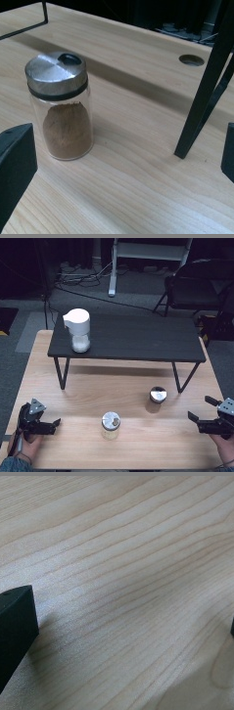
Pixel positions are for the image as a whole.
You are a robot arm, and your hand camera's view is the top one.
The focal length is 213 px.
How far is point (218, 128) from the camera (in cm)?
27.4
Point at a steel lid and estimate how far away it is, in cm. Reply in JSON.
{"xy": [56, 79], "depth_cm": 16.6}
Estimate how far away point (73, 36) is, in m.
0.49
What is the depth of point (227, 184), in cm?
21.3
